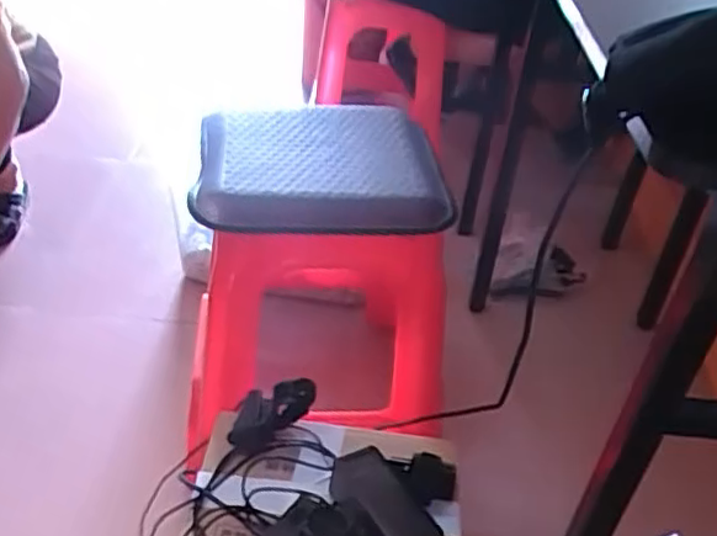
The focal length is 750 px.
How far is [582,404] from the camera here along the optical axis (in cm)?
141.2

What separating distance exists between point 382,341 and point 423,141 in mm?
525

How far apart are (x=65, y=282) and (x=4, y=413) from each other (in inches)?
12.49

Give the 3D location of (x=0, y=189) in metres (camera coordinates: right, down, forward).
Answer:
(-0.800, -0.176, 1.662)

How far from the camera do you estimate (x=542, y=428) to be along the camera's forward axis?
1.467 metres

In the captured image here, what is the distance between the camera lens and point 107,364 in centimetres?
153.0

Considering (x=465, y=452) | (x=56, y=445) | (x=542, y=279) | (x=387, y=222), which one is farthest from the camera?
(x=542, y=279)

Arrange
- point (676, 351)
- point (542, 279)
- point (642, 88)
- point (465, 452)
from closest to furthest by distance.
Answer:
point (642, 88) → point (676, 351) → point (465, 452) → point (542, 279)

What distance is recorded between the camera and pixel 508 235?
159.3cm

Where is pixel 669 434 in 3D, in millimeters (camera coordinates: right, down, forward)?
(270, 145, 656)

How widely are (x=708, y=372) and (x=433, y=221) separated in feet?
1.327

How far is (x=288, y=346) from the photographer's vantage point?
5.183 feet

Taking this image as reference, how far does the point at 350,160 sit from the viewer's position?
3.384 ft

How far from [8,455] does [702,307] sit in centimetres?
123.0

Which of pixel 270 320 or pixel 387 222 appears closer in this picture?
pixel 387 222

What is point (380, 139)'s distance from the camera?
107.5 centimetres

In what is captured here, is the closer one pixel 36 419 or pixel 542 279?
pixel 36 419

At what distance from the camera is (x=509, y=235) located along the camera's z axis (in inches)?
62.69

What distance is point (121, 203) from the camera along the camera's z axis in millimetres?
1850

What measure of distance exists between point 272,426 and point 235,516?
0.385 ft

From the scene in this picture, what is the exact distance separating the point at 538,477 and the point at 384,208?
0.816 meters

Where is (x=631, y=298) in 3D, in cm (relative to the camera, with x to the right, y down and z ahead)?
(56.0, 6.3, 155.1)

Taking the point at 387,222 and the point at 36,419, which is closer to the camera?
the point at 387,222
